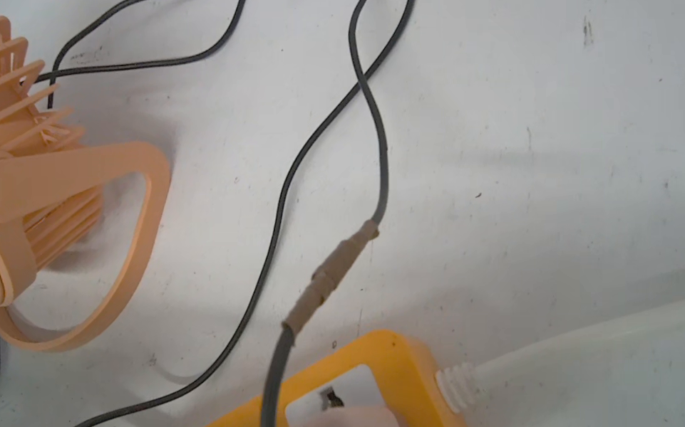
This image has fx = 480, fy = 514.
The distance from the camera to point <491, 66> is 7.8in.
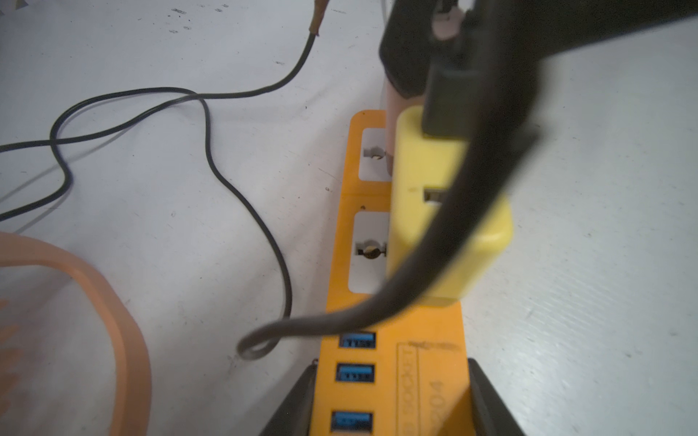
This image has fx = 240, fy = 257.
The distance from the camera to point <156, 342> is 4.9in.
